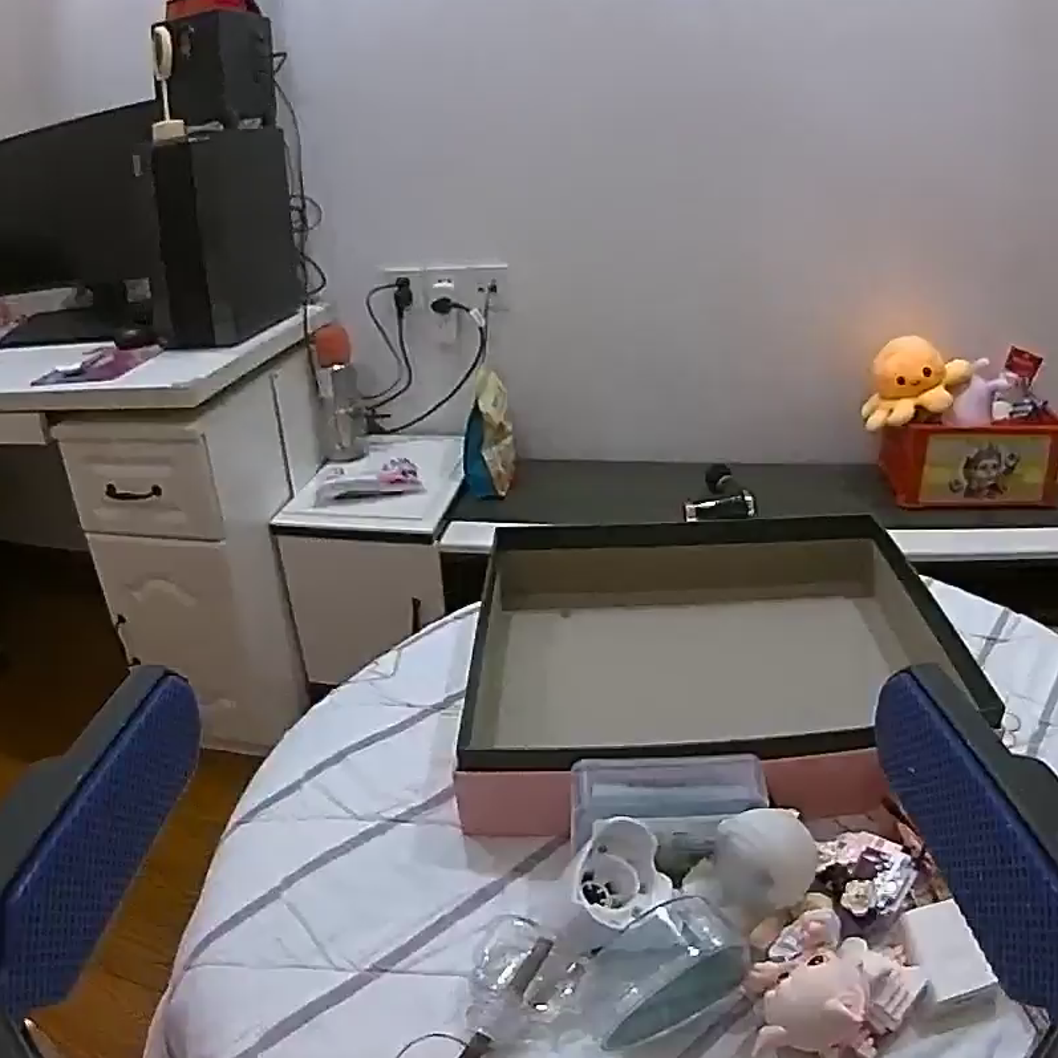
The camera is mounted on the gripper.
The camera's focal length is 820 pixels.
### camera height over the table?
The camera is at 0.322 meters.

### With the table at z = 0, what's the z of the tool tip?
The drop is 0.243 meters.

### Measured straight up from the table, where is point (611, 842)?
Its height is 0.036 meters.

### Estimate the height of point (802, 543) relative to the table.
Its height is 0.034 meters.

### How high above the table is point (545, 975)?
It's 0.000 meters up.

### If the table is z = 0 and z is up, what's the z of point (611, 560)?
It's 0.027 meters up.

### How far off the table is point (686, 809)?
It's 0.046 meters up.

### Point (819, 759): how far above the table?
It's 0.041 meters up.

